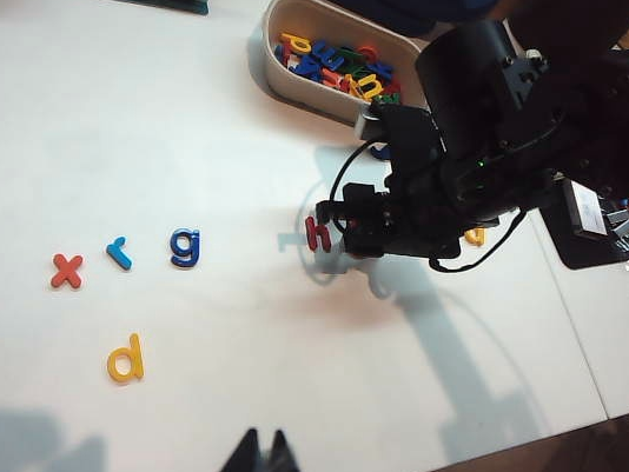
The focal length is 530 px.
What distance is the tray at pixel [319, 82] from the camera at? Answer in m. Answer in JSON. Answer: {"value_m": 0.558}
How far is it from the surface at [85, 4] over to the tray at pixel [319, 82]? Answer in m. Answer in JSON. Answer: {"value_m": 0.232}
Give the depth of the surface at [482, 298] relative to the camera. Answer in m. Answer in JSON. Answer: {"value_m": 0.540}
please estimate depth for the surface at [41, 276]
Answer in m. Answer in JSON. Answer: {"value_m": 0.385}
